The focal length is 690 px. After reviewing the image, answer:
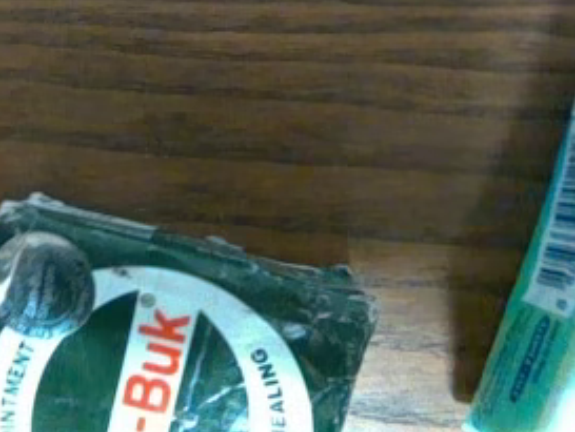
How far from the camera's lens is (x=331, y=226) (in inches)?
5.19

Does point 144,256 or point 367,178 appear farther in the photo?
point 367,178

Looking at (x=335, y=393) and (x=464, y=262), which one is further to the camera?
(x=464, y=262)

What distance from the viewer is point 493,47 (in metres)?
0.132

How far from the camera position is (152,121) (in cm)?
12.6

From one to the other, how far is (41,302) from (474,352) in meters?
0.082

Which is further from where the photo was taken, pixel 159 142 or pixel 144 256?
pixel 159 142

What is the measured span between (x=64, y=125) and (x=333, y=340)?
0.062 meters

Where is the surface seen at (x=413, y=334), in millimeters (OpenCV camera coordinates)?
(23, 22, 136)

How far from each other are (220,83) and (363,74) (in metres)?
0.026

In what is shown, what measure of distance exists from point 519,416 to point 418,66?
0.062 m

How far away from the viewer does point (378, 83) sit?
0.130 meters

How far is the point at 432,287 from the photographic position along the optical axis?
0.135 meters

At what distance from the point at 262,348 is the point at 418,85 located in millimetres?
57

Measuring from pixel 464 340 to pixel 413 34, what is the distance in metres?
0.057

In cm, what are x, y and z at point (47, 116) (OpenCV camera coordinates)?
(-4.5, -1.9, 12.3)

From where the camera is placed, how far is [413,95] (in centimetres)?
13.1

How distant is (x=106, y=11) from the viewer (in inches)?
4.83

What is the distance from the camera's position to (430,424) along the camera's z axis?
138mm

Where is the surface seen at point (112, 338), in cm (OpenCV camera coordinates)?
(-2.8, 1.9, 10.5)

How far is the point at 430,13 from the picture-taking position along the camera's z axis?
0.426 ft
